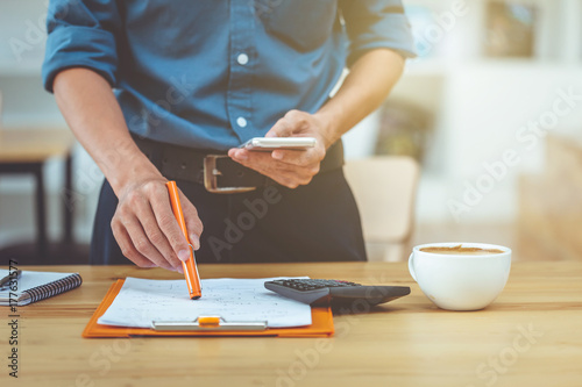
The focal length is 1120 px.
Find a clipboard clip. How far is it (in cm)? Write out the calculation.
Location: (207, 324)
Endpoints: (151, 324), (265, 324)
Span in the image = 265 - 151 = 114 px
Real span: about 10.8 cm
Distance = focal length * real span / span in the image = 1120 * 10.8 / 114 = 106.1 cm
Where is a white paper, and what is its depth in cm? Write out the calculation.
Location: (212, 302)
Endpoints: (114, 302), (310, 307)
Span in the image = sqrt((310 - 114)^2 + (307 - 302)^2) = 196 px
Real span: about 20.0 cm
Distance = focal length * real span / span in the image = 1120 * 20.0 / 196 = 114.3 cm
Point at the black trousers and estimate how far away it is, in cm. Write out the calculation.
Location: (258, 224)
Endpoints: (93, 231), (359, 220)
Span in the image = sqrt((359 - 93)^2 + (231 - 220)^2) = 266 px
Real span: about 35.9 cm
Distance = focal length * real span / span in the image = 1120 * 35.9 / 266 = 151.2 cm
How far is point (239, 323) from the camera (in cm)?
106.4
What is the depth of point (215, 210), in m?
1.473
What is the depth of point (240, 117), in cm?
147.8
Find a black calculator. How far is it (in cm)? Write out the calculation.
Location: (334, 291)
Endpoints: (264, 286), (409, 293)
Span in the image = sqrt((409 - 264)^2 + (293 - 286)^2) = 145 px
Real span: about 14.7 cm
Distance = focal length * real span / span in the image = 1120 * 14.7 / 145 = 113.5 cm
